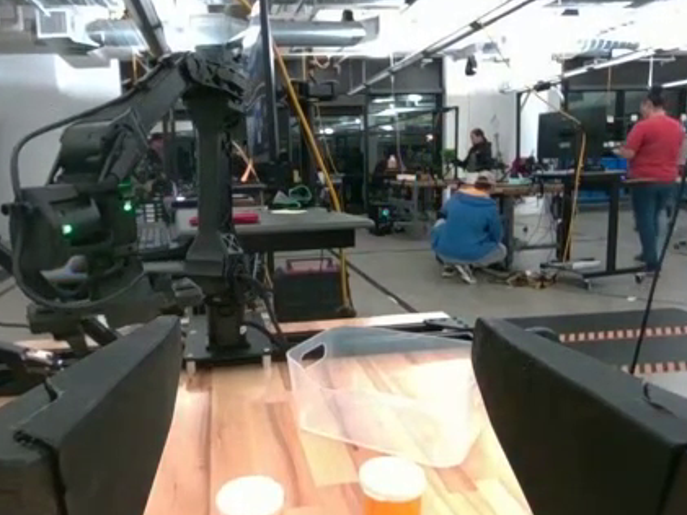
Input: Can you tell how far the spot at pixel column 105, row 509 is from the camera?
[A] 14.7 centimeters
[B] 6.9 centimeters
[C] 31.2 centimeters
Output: B
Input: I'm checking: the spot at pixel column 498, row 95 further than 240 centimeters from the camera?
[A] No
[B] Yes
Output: B
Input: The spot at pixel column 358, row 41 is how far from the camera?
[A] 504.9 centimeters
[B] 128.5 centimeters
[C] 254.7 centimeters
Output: A
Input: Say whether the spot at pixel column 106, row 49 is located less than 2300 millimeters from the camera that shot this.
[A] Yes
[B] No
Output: B
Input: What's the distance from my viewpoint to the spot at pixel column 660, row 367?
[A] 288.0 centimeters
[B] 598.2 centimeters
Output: A
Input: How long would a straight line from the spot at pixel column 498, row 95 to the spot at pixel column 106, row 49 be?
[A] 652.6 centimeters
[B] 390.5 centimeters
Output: B
